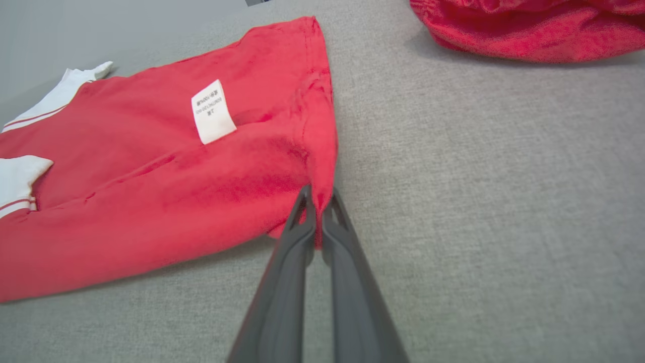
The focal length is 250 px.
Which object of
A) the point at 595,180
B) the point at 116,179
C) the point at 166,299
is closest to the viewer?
the point at 595,180

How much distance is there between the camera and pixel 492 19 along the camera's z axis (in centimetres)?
15.2

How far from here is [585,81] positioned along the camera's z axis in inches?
5.65

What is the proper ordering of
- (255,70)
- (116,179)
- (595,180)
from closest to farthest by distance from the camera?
(595,180)
(116,179)
(255,70)

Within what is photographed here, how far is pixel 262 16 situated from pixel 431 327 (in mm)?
328

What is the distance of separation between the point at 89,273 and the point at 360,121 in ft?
0.658

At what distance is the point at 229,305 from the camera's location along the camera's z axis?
0.130 metres

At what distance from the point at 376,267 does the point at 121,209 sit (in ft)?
0.556

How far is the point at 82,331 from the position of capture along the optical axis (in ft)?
0.473

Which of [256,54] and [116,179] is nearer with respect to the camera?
[116,179]

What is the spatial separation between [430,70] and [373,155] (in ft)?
0.265

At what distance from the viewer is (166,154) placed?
17.6 cm

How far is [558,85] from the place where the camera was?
0.480ft

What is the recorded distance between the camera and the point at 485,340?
0.322 feet

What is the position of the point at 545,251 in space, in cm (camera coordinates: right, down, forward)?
(10.1, 3.3, 10.7)

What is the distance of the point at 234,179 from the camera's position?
144mm

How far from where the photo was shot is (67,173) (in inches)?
7.96

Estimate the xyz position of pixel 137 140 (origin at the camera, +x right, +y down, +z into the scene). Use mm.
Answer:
(-146, -30, 191)

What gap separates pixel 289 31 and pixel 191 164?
152 mm

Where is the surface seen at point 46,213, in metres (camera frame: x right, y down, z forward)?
(-0.211, 0.027, 0.177)

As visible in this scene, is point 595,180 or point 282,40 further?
point 282,40
